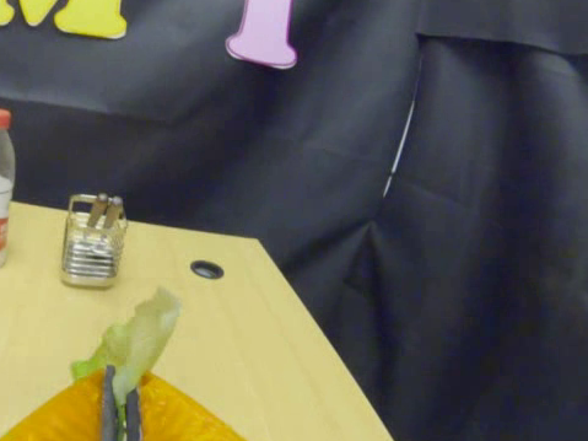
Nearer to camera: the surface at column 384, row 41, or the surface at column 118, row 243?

The surface at column 118, row 243.

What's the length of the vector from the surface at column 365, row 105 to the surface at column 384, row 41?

Around 7.9 inches.

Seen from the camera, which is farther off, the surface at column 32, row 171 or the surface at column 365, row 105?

The surface at column 365, row 105.

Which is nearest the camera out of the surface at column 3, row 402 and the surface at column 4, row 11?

The surface at column 3, row 402.

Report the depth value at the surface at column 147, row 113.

Around 29.5 inches.

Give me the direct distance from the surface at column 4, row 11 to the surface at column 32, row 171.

Around 15.9 inches.

